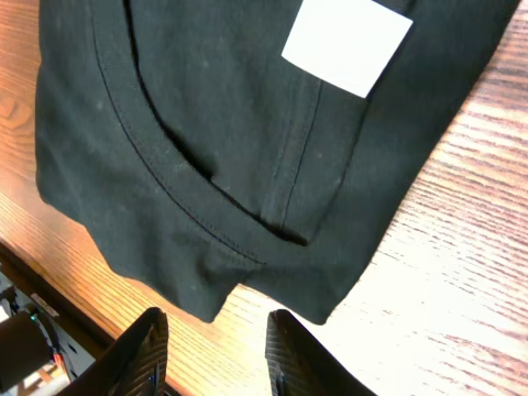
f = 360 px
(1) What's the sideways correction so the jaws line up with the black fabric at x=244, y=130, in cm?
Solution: 1.4 cm to the right
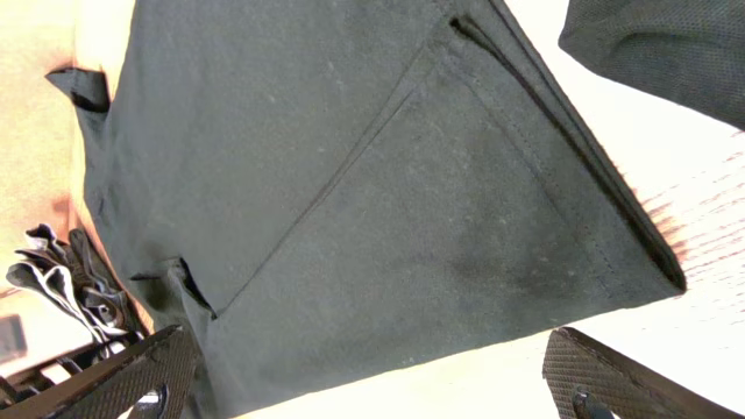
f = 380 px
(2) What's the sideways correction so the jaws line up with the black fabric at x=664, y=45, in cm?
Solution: 8.8 cm to the right
